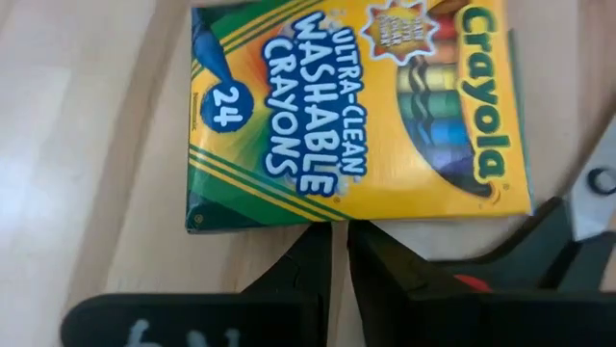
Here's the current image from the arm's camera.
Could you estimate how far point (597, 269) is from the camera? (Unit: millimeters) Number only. 113
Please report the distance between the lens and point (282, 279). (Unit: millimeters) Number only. 62
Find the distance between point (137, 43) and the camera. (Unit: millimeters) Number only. 141
